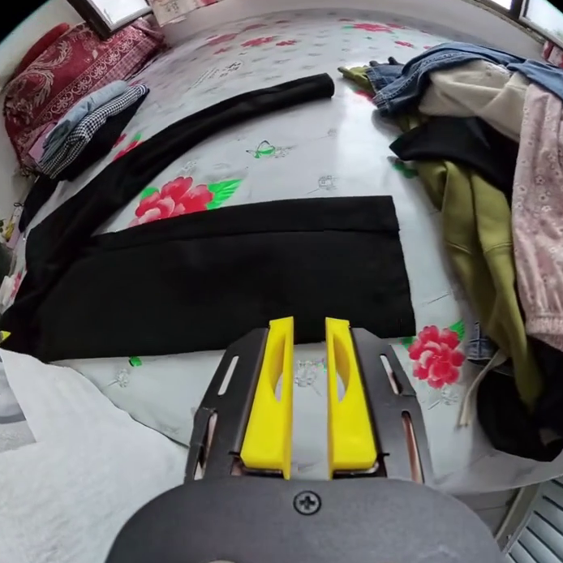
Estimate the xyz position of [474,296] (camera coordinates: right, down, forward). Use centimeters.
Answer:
(23.8, 0.7, 22.3)

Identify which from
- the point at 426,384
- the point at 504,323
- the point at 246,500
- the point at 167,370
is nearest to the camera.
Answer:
the point at 246,500

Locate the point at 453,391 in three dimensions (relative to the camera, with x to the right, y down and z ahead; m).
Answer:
(0.217, 0.129, 0.213)

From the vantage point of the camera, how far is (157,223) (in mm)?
368

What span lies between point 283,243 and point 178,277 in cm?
16.3

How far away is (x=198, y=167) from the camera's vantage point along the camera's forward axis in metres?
0.418

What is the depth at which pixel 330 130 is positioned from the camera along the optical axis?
15.13 inches

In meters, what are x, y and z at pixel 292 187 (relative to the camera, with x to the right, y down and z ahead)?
(0.015, -0.147, 0.348)

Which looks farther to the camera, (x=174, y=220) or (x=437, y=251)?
(x=174, y=220)

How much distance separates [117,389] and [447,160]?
0.615 meters

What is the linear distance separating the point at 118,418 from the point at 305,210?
17.32 inches

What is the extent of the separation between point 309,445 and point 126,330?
0.329 m

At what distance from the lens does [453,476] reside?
170 millimetres

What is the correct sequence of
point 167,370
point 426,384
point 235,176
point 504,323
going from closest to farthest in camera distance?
1. point 504,323
2. point 426,384
3. point 167,370
4. point 235,176

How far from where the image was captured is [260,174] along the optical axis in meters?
0.373

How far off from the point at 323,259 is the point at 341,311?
71 millimetres

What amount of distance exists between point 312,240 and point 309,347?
0.457 feet

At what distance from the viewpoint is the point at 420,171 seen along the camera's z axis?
29.9cm

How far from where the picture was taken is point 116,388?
0.303 metres

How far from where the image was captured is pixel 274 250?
0.308 meters

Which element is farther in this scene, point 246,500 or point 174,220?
point 174,220

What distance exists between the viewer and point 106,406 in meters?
0.289

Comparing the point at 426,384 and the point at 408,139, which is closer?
the point at 426,384
